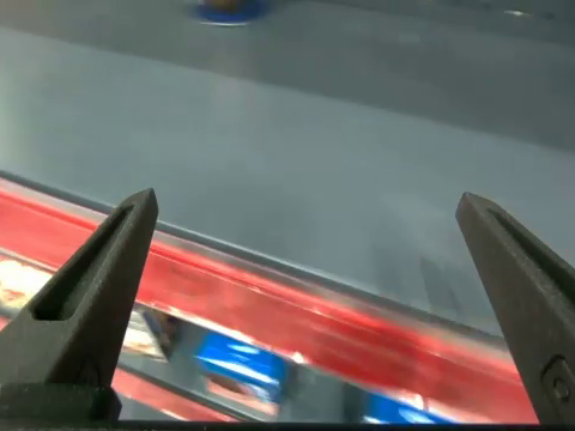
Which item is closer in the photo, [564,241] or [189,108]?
[564,241]

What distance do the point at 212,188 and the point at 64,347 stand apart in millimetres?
130

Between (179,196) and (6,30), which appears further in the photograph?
(6,30)

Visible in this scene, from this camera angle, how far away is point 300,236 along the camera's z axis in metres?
0.18

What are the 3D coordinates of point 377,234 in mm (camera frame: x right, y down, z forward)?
(41, 8, 176)

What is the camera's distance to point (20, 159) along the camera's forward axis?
0.20 m

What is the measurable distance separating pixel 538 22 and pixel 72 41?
0.34 metres

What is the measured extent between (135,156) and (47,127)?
2.35 inches

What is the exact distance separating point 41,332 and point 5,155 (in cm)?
17.8

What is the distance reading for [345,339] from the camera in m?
0.16

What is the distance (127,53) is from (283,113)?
0.409ft

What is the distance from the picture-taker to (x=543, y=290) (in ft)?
0.27

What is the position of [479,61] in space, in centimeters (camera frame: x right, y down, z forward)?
(12.8, -10.3, 26.0)

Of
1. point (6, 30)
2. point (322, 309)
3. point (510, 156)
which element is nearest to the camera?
point (322, 309)

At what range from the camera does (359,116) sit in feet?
0.74

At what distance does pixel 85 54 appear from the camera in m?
0.26

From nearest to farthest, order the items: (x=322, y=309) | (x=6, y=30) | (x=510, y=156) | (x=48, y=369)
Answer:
(x=48, y=369) < (x=322, y=309) < (x=510, y=156) < (x=6, y=30)

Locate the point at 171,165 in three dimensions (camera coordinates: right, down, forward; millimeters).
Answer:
(-60, -26, 202)

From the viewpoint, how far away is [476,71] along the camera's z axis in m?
0.25

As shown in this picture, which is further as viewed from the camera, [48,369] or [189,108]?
[189,108]

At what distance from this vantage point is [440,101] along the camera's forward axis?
233 millimetres

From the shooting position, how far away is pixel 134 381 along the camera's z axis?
514 mm

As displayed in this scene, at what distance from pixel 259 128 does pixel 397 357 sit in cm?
13.7
